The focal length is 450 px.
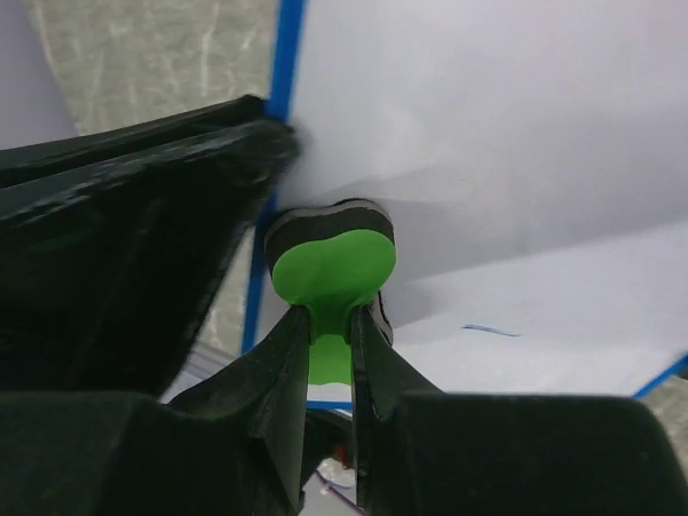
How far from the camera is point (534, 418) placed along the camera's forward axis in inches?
1.30

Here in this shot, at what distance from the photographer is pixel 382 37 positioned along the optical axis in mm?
93

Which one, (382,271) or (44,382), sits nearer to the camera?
(44,382)

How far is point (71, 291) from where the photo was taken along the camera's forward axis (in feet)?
0.326

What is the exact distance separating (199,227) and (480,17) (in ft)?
0.259

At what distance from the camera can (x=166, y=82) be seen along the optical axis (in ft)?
1.202

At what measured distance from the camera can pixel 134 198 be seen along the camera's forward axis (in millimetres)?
101

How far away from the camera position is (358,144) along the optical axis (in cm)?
11.2

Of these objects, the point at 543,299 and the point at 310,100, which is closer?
the point at 310,100

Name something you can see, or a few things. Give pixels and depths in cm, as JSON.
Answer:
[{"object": "eraser", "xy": [332, 269], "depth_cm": 12.8}, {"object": "whiteboard", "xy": [487, 111], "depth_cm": 10.6}]

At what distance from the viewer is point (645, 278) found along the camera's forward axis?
159 millimetres

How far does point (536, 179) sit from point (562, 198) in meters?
0.014

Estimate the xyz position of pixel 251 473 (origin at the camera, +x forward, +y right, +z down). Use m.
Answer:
(0.061, -0.013, 0.029)

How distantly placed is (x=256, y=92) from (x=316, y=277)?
231 millimetres

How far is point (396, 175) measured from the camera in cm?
12.9

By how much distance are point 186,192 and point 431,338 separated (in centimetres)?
11.1

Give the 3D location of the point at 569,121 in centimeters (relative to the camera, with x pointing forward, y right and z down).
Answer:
(11.1, 5.7, -3.4)

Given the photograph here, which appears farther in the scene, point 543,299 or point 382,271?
point 543,299
